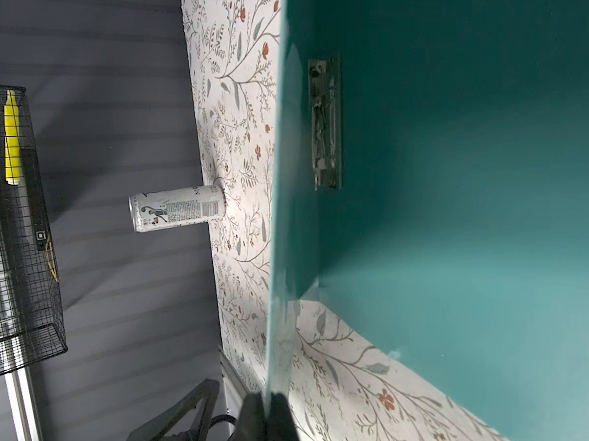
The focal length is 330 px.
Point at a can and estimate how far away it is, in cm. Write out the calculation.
Pixel: (187, 205)
Edges: (131, 214), (224, 200)
Size in the image = sqrt((224 - 131)^2 + (214 - 200)^2) = 94 px
Physical size ≈ 14.3 cm
Distance = focal length * physical size / size in the image = 330 * 14.3 / 94 = 50.2 cm
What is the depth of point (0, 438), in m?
0.596
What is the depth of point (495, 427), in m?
0.172
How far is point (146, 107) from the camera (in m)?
0.652
